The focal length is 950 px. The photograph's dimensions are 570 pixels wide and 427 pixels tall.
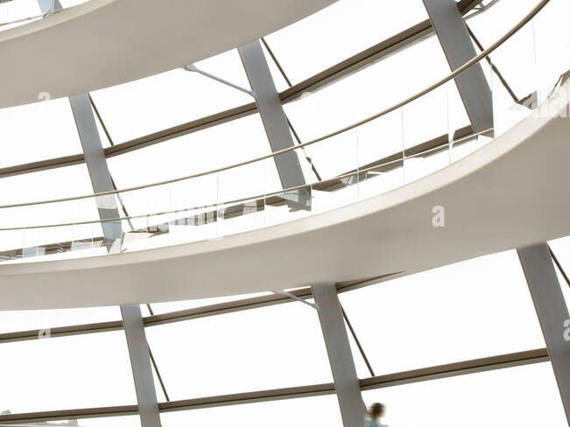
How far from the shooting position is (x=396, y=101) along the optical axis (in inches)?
648

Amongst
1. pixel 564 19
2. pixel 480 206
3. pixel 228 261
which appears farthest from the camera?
pixel 228 261

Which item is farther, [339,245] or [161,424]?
[161,424]

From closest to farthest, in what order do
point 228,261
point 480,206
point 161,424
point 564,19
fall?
point 564,19
point 480,206
point 228,261
point 161,424

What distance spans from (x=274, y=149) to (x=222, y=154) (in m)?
1.54

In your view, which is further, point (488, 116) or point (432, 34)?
point (432, 34)

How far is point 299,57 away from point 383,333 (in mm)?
5269

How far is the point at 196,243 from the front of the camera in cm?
1561

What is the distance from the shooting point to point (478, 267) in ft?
53.1

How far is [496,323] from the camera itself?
15.9 m

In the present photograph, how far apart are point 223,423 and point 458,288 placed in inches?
218

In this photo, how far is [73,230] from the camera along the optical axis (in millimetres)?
17529

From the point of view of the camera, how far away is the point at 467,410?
16.2 m

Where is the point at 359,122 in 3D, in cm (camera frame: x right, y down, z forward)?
(110, -135, 1462)

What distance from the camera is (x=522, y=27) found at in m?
11.1

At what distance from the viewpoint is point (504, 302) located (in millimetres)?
15889

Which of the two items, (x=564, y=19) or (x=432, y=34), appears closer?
(x=564, y=19)

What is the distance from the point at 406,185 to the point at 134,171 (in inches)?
327

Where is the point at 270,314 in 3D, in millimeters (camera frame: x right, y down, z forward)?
(-296, 1999, 18843)

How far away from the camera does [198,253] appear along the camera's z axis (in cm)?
1538

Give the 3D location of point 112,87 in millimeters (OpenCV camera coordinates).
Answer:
(-3524, -2574, 19367)

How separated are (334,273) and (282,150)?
2.46 m

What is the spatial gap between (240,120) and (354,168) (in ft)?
13.0
